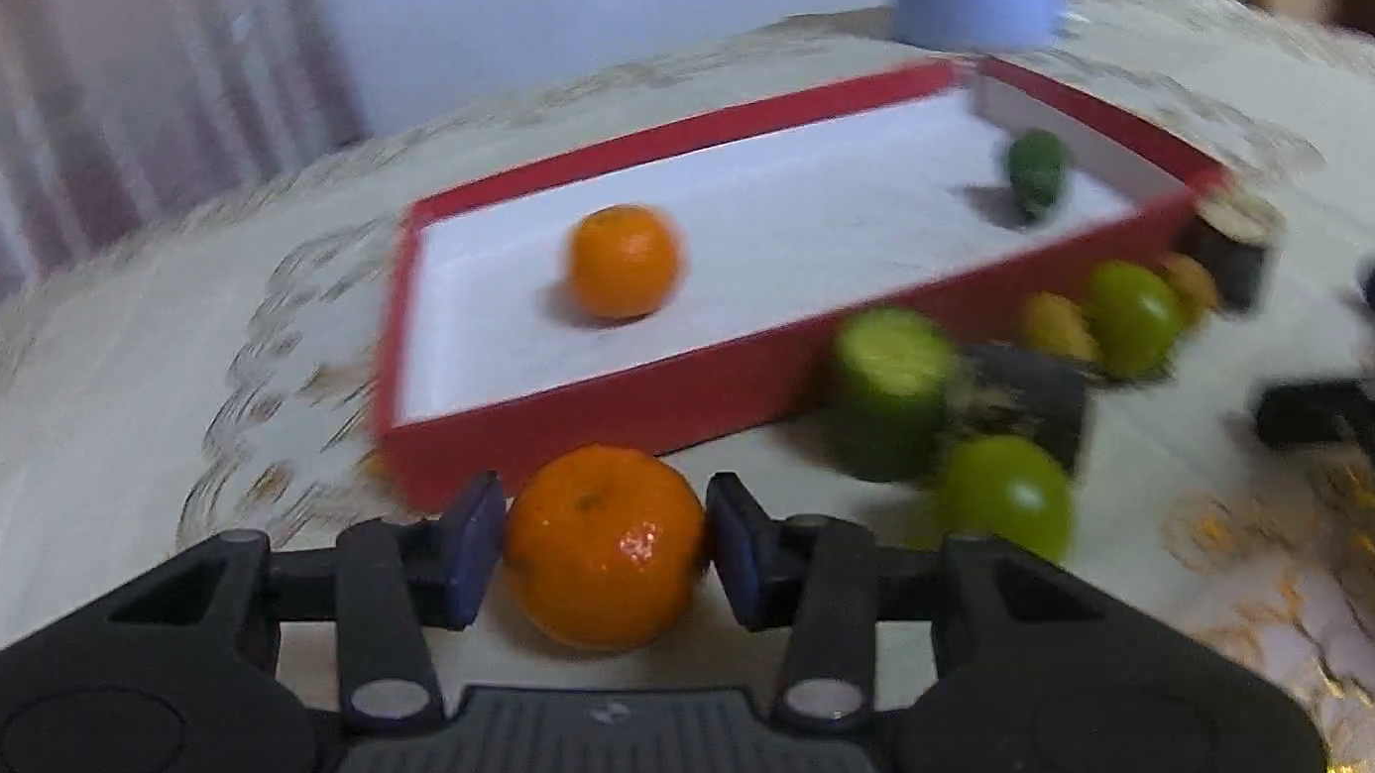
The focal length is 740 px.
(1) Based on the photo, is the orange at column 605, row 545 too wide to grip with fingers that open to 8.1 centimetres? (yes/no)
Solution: no
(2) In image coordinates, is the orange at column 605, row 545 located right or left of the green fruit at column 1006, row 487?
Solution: left
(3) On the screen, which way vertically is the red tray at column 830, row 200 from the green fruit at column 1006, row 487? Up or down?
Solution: up
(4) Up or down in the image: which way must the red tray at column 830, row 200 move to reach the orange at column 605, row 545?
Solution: down
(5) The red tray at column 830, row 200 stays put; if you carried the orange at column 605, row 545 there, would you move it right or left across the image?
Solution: right
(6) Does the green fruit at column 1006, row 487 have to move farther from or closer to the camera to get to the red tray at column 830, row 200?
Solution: farther
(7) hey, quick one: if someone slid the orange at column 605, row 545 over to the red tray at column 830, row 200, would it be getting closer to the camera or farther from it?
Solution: farther
